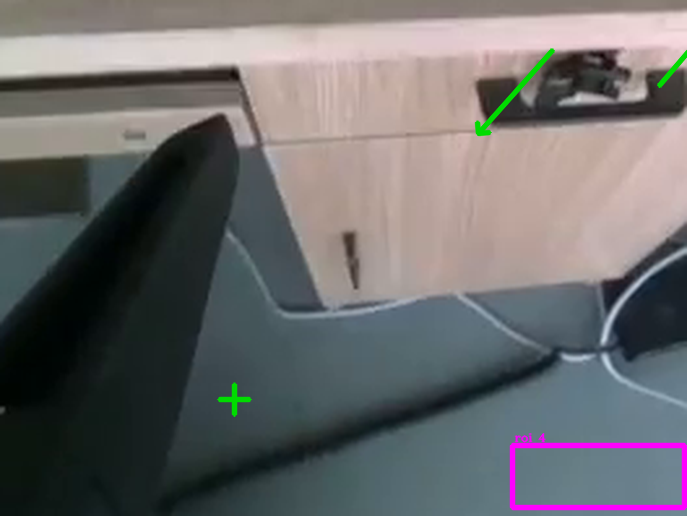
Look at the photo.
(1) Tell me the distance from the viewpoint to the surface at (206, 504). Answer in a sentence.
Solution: It's about 104.8 centimetres away.
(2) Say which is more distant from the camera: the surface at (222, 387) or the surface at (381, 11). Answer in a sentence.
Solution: The surface at (222, 387) is further away.
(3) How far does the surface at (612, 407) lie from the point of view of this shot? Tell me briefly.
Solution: About 104.6 centimetres.
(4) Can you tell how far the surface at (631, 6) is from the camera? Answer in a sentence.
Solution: It's roughly 31.9 centimetres from the lens.
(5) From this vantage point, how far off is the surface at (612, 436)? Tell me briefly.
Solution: Maybe 104.1 centimetres.
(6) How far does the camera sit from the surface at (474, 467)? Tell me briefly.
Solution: Around 104.1 centimetres.
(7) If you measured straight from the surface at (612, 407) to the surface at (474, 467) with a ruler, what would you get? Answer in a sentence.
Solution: They're about 18.9 centimetres apart.
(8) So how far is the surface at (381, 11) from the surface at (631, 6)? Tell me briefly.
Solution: Looks like 10.0 centimetres.
